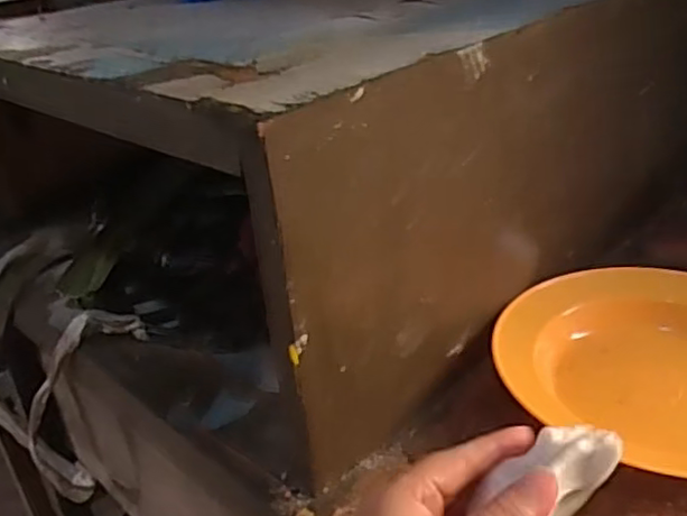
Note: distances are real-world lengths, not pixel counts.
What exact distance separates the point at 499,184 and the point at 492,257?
0.178ft

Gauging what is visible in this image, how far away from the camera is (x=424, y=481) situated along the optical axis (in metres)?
0.30

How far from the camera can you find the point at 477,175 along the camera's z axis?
452 mm

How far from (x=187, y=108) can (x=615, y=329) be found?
33.9 centimetres

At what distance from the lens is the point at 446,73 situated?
399 millimetres

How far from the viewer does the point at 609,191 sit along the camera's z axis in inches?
24.13

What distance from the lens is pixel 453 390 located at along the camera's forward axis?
49.2 cm

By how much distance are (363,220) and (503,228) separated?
15.5cm

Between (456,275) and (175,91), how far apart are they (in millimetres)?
219

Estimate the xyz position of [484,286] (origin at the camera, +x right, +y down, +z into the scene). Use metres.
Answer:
(0.102, 0.020, 0.498)

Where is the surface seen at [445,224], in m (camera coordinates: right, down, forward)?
(0.066, -0.022, 0.443)

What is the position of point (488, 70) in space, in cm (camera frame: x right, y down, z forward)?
(9.1, -11.8, 42.6)

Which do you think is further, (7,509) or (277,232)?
(7,509)

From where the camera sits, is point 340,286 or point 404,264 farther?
point 404,264

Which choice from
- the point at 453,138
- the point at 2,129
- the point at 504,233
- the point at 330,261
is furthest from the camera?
the point at 2,129

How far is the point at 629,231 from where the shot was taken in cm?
67.1

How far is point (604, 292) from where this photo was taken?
514 millimetres

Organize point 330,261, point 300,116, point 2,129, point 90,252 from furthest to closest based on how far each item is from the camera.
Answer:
1. point 2,129
2. point 90,252
3. point 330,261
4. point 300,116

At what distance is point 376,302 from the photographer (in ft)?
1.35

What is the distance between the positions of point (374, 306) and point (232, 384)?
0.18 metres

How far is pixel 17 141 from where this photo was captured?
83.1 centimetres

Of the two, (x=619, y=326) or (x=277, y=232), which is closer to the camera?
(x=277, y=232)

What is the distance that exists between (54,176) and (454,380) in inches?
23.38
